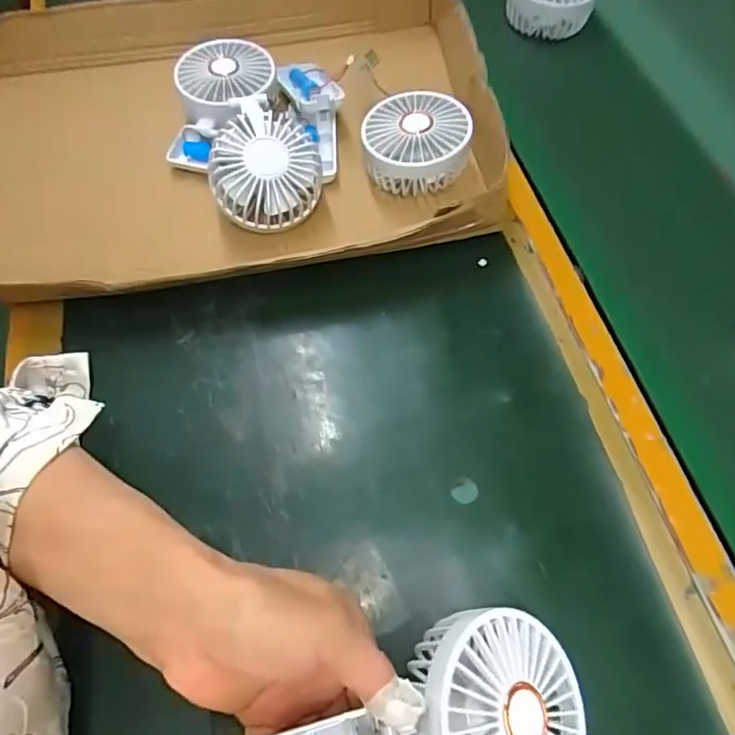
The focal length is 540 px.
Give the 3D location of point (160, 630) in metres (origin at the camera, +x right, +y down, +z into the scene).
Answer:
(-0.085, 0.107, 0.218)

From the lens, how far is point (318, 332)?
39.4 cm

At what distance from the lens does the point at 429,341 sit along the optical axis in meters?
0.39

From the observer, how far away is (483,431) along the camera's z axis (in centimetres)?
36.0

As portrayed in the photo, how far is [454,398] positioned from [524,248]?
5.60 inches

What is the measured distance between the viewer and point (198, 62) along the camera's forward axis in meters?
0.47

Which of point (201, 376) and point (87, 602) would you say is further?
point (201, 376)

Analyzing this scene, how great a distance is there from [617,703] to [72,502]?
0.975 ft

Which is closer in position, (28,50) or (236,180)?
(236,180)

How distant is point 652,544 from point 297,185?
343mm

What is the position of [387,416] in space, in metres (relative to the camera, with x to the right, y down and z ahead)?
(0.014, 0.034, 0.366)

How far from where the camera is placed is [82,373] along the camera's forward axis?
1.210 feet

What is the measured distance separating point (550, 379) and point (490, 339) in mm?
50

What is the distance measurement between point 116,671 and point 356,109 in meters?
0.46

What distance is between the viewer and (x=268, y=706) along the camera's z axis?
0.784ft

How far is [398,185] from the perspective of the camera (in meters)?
0.45

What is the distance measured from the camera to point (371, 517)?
0.33m

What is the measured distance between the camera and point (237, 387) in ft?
1.22

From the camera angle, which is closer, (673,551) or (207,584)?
(207,584)

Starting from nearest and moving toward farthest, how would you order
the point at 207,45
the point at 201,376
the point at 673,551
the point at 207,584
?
the point at 207,584 < the point at 673,551 < the point at 201,376 < the point at 207,45

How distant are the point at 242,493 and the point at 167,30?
0.47 m

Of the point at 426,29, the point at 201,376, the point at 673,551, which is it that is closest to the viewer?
the point at 673,551

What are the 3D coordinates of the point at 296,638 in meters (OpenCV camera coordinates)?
(-0.028, 0.106, 0.209)
